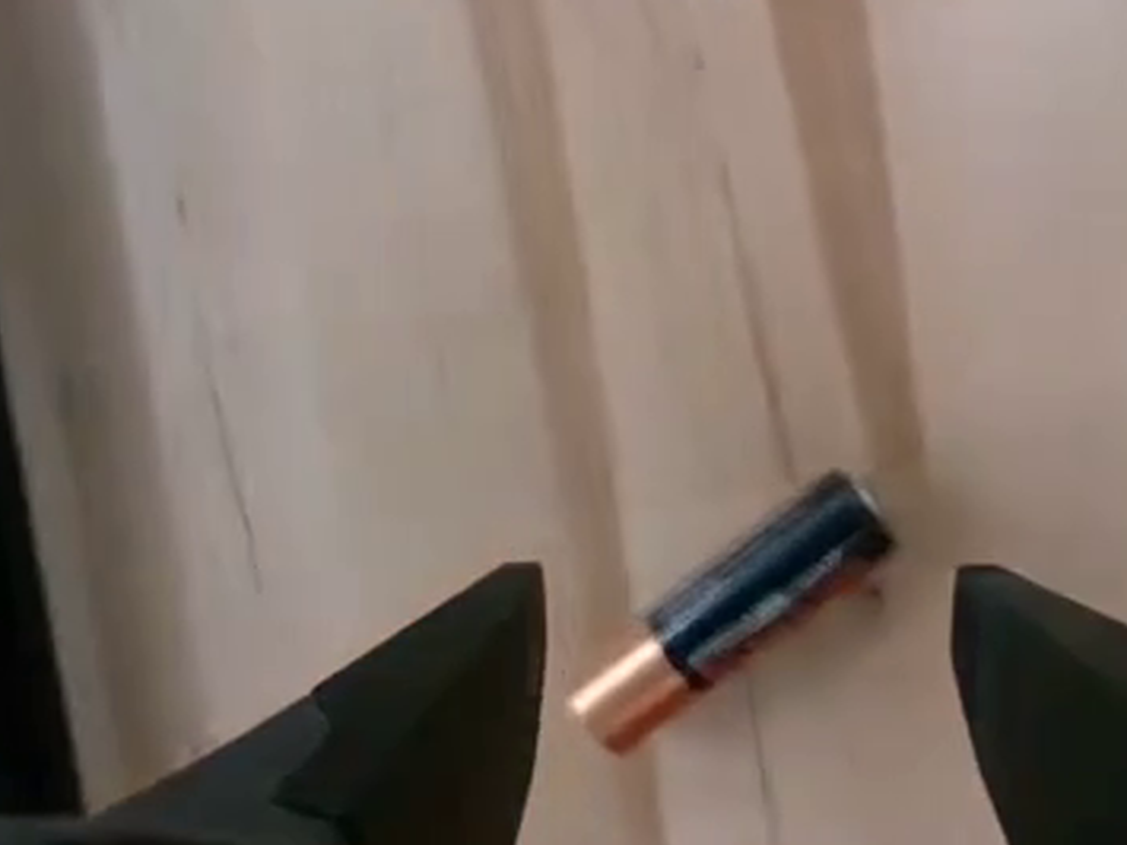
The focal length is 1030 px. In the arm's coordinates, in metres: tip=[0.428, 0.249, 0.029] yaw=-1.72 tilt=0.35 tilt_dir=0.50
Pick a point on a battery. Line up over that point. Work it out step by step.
Battery: pixel (807, 554)
Going straight down, the gripper lands at: (794, 565)
Gap right in the picture ≈ 0.002 m
Gap up in the picture ≈ 0.002 m
Picture right, in the arm's axes = (cos(yaw), sin(yaw)) = (cos(-1.72), sin(-1.72)) = (-0.149, -0.989)
Picture up, in the arm's axes = (-sin(yaw), cos(yaw)) = (0.989, -0.149)
Move = gap right * picture right + gap up * picture up = 0.002 * (-0.149, -0.989) + 0.002 * (0.989, -0.149) = (0.002, -0.002) m
Target = tip + move = (0.428, 0.249) + (0.002, -0.002) = (0.430, 0.247) m
Distance to move = sqrt(0.002^2 + (-0.002)^2) = 0.003 m
Lined up to begin with (within 0.02 m)? 0.003 < 0.02, so yes
